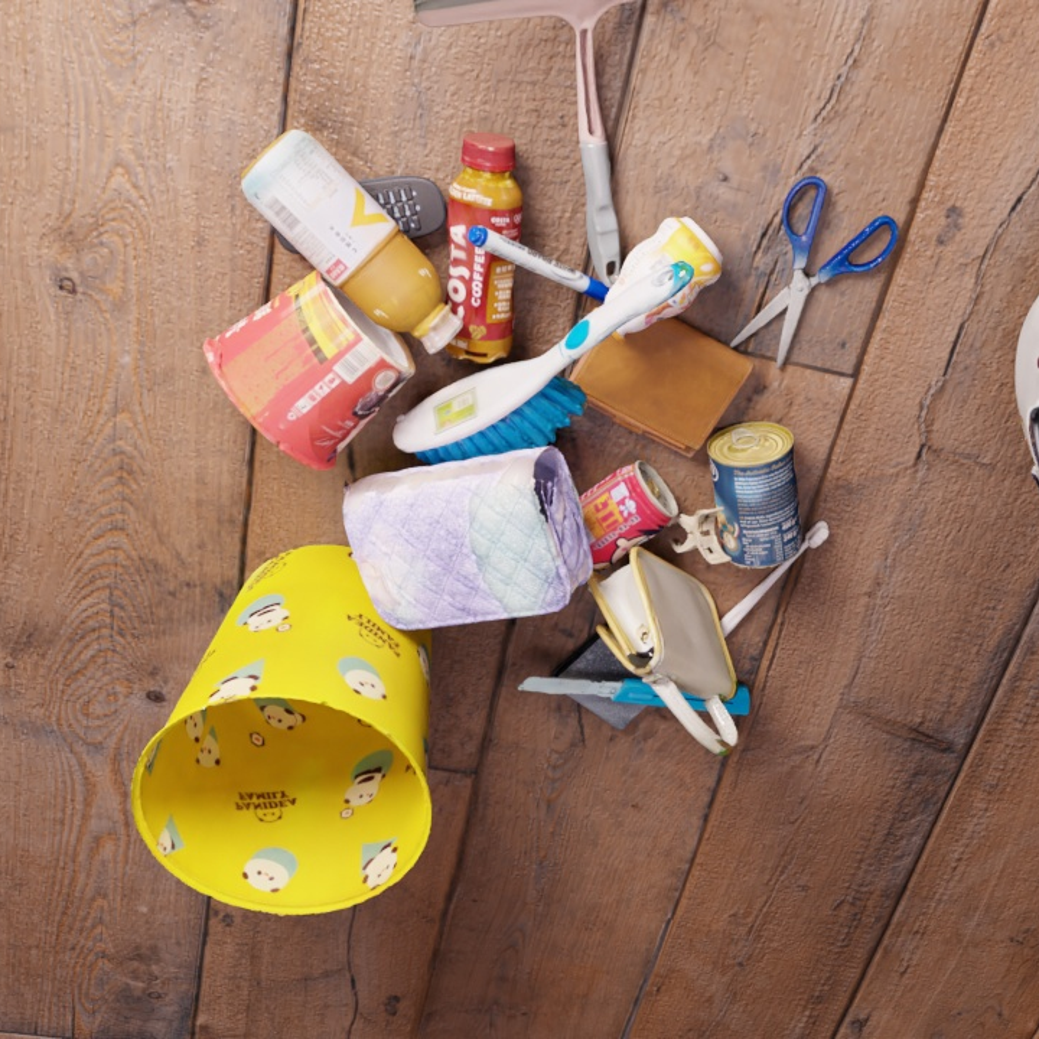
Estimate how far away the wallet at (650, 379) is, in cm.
113.2
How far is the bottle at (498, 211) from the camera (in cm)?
104.7
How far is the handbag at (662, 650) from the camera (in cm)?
117.6
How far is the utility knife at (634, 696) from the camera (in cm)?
129.1
